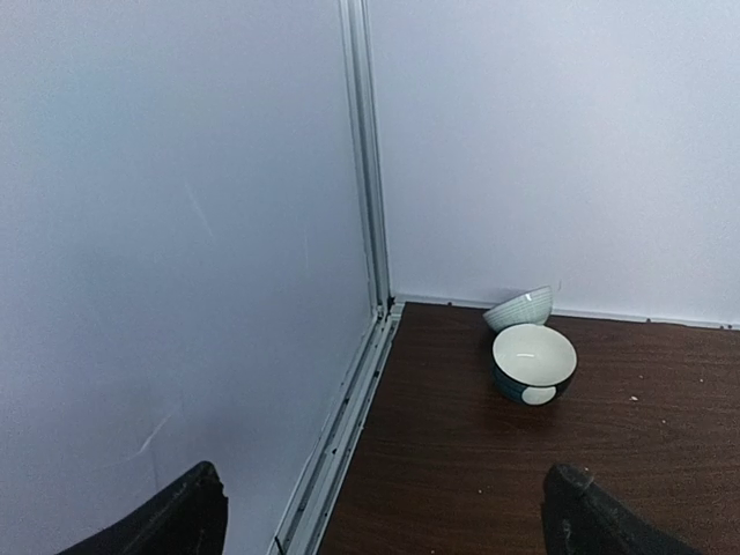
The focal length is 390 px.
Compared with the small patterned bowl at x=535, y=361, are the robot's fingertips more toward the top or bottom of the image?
bottom
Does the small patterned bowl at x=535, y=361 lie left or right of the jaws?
right
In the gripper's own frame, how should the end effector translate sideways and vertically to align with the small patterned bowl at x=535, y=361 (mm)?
right 198, then down 194
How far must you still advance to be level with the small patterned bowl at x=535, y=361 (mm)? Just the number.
333
